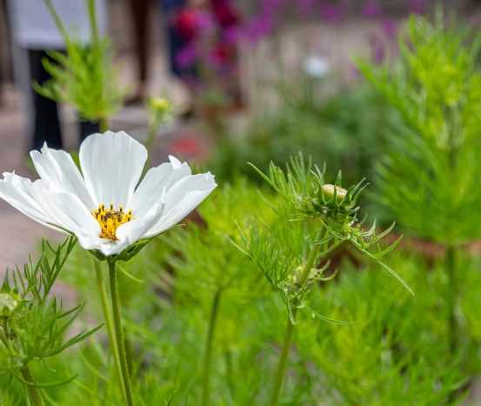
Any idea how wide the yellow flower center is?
0.6 inches
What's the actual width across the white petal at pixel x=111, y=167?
1.0 inches
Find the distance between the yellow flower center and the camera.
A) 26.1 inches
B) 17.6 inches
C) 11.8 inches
C) 11.8 inches
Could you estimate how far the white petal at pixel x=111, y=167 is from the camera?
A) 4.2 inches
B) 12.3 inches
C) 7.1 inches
B) 12.3 inches
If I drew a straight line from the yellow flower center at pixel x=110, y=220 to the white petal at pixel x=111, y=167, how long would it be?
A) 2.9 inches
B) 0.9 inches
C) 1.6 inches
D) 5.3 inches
B) 0.9 inches
